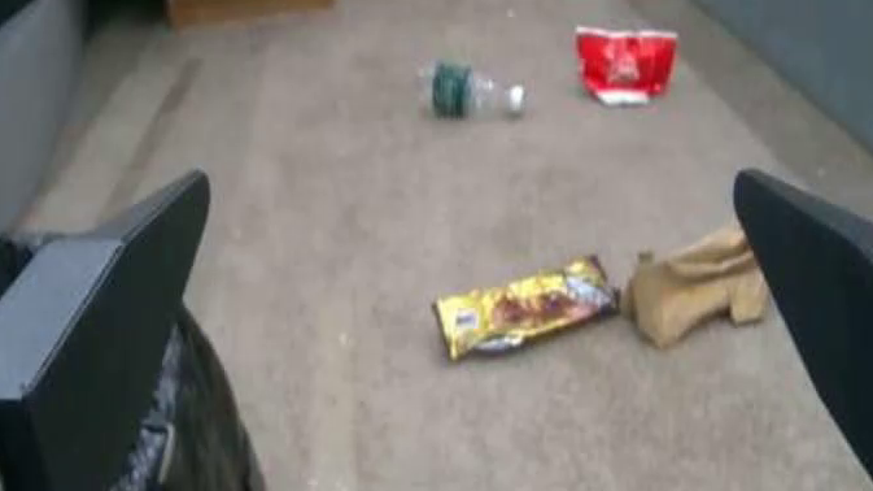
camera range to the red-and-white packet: 1049 mm
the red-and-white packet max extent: 146 mm
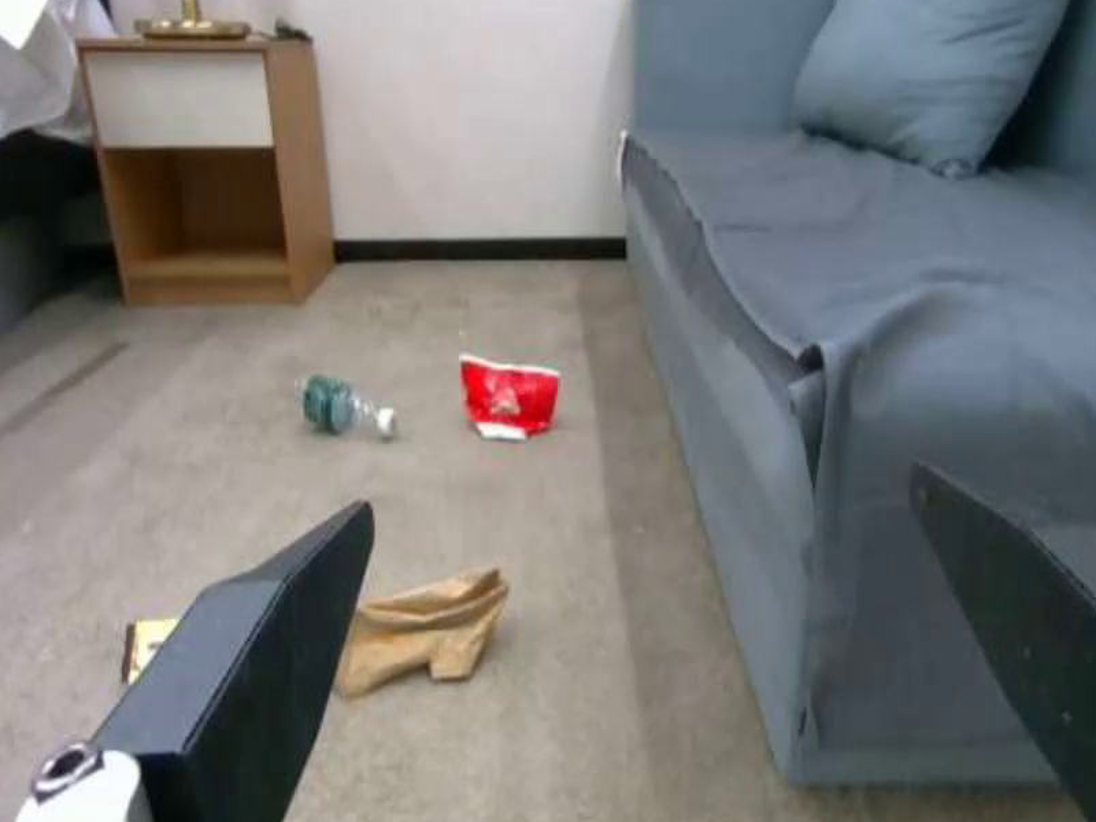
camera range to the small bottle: 1061 mm
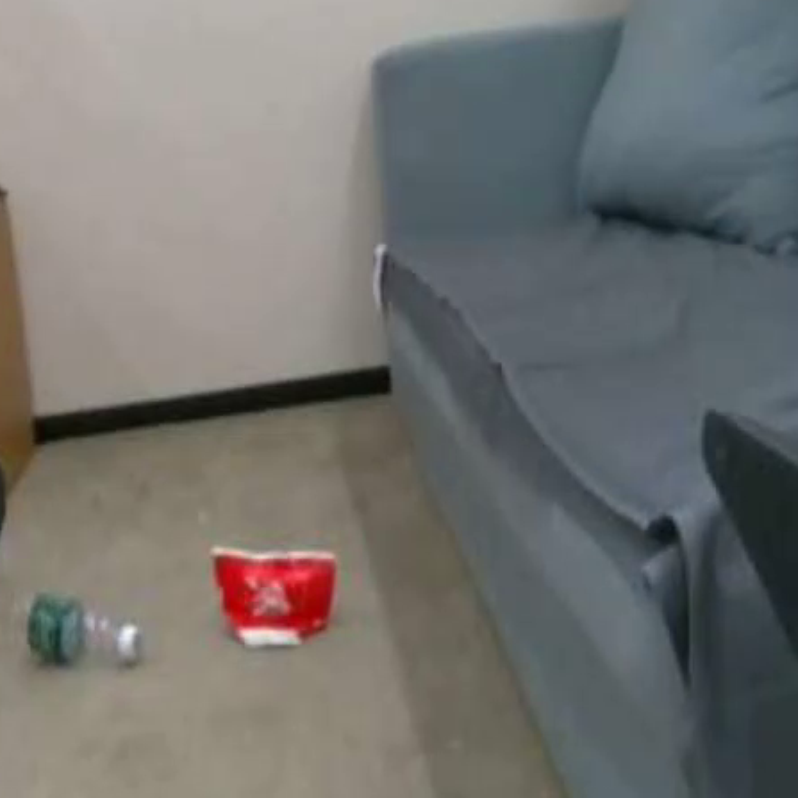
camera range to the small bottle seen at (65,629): 1135 mm
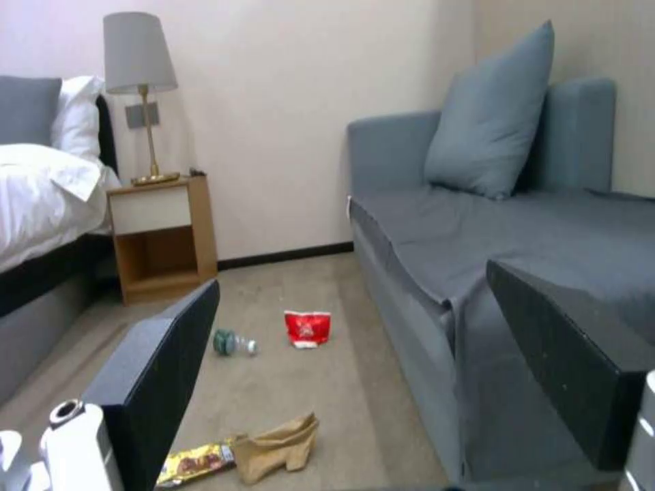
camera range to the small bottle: 1137 mm
